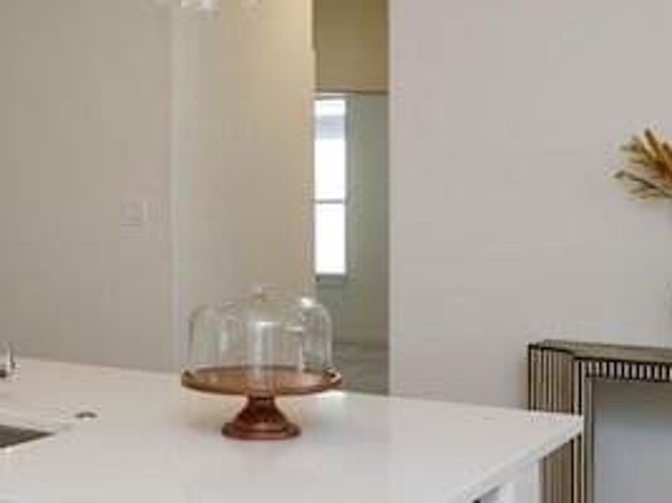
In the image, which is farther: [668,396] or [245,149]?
[245,149]

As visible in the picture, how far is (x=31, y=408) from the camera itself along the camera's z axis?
2.20m

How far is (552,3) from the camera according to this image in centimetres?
368

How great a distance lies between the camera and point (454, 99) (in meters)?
3.85

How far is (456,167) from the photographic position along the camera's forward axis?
12.6 ft

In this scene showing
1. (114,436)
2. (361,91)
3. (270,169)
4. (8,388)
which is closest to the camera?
(114,436)

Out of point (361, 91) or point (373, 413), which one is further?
point (361, 91)

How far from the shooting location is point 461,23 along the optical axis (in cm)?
383

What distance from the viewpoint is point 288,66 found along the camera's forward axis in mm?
5597

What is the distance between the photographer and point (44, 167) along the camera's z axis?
15.6 ft

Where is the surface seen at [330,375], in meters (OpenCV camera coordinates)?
(-0.01, 0.21, 1.91)

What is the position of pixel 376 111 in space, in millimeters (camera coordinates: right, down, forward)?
(305, -1093, 8935)

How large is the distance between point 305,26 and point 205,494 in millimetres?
4467

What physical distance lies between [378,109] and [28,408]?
6.92 m

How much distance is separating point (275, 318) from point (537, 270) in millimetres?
1934

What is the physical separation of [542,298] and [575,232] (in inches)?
9.2

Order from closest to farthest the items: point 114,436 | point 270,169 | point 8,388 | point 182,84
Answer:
point 114,436
point 8,388
point 182,84
point 270,169

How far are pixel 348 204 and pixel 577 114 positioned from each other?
5.42 metres

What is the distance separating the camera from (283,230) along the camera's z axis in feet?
18.1

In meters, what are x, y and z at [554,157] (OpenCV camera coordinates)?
(0.68, -0.30, 3.69)

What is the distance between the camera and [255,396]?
1817 millimetres

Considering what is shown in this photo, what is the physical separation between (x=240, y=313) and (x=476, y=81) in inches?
81.6
